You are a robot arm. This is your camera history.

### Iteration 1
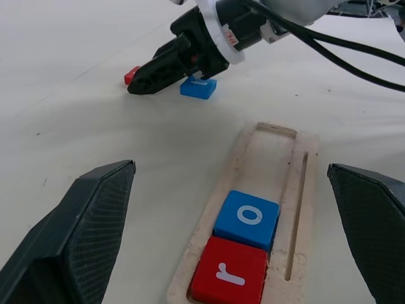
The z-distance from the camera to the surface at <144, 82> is 28cm.

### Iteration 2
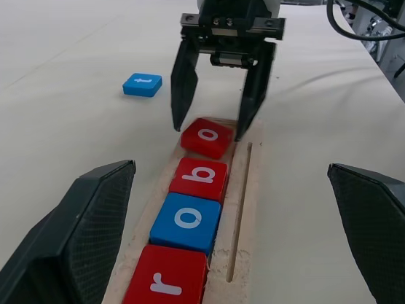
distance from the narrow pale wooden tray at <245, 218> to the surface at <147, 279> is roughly 6cm
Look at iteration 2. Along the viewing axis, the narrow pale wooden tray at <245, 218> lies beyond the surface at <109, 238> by 7cm.
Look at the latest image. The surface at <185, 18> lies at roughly 20cm from the camera.
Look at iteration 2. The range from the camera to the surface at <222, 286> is 12cm.
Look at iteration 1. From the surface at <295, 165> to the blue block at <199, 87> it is 13cm.
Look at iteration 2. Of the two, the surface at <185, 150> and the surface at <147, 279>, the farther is the surface at <185, 150>.
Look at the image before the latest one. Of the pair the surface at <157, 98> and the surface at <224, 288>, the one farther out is the surface at <157, 98>.
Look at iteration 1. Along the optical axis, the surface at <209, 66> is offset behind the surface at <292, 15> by 5cm.
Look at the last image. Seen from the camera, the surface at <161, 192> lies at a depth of 16cm.
